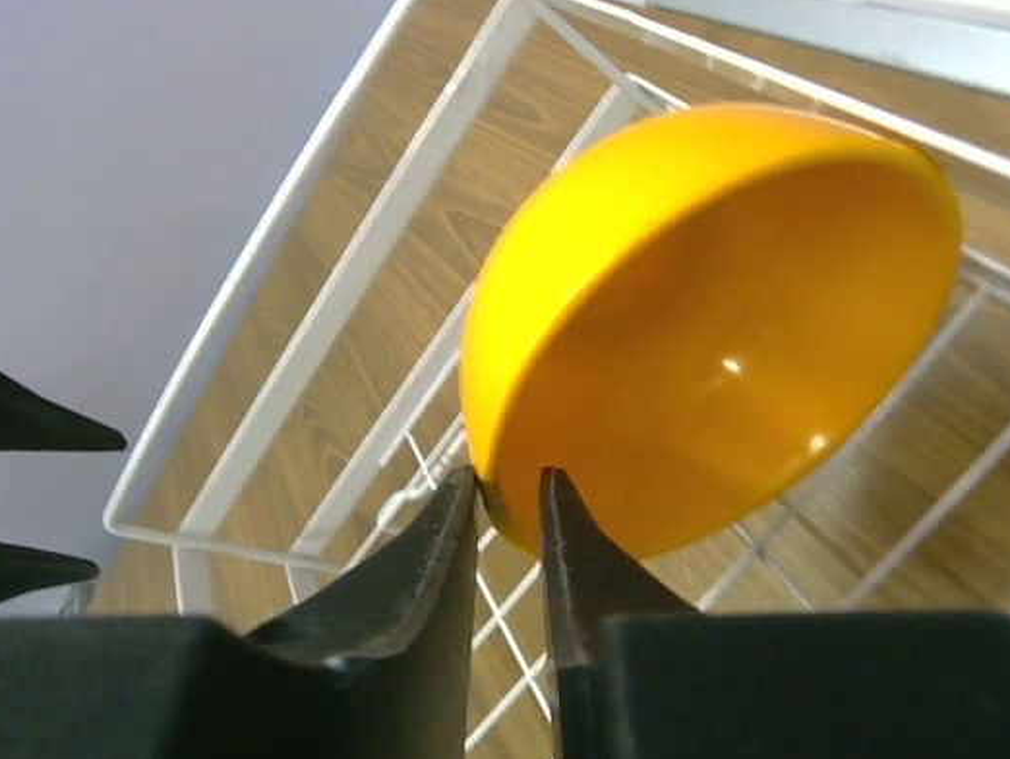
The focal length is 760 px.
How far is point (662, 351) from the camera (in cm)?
20.1
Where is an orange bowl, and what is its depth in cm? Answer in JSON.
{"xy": [711, 324], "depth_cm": 19.8}
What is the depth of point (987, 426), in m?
0.208
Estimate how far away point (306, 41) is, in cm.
62.4
